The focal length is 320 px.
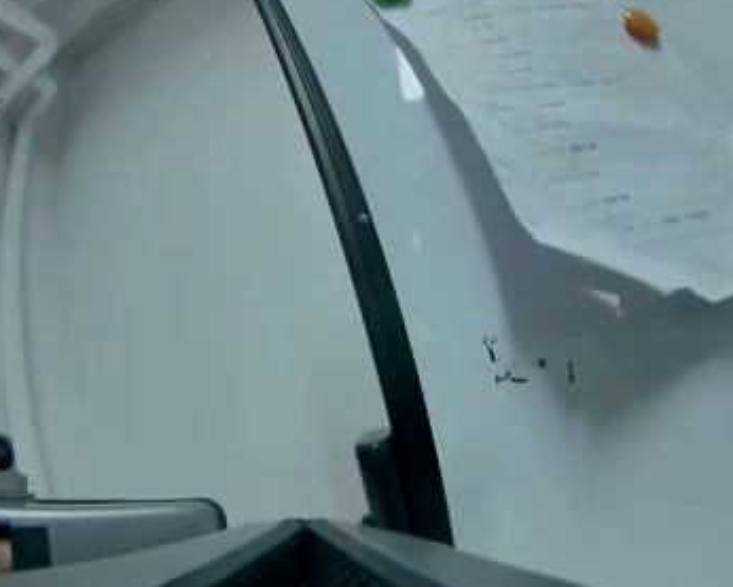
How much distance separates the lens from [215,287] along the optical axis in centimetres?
79.0

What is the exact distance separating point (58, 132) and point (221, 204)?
1.30 m

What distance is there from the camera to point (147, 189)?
36.07 inches

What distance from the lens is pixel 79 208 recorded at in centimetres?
97.3

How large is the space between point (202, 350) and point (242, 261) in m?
0.26

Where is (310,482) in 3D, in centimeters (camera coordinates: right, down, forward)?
(-11.8, 43.2, 64.4)

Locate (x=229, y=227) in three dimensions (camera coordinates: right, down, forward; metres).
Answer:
(-0.359, -0.190, 0.826)

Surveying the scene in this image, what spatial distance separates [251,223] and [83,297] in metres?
0.69

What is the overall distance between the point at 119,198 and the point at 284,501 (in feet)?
3.72

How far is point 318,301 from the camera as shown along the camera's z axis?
74.6cm

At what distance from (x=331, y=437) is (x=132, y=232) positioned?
2.950 feet

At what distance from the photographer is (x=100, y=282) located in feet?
2.83

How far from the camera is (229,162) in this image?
2.886 feet

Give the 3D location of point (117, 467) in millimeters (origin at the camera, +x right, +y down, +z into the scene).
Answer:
(-767, 514, 699)

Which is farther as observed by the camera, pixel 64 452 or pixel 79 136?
pixel 79 136

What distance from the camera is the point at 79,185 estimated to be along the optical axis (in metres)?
1.01

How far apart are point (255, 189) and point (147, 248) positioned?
1.283ft

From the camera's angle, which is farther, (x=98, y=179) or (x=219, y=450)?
(x=98, y=179)

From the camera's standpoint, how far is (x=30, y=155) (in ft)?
3.16

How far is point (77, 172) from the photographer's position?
1.03 metres
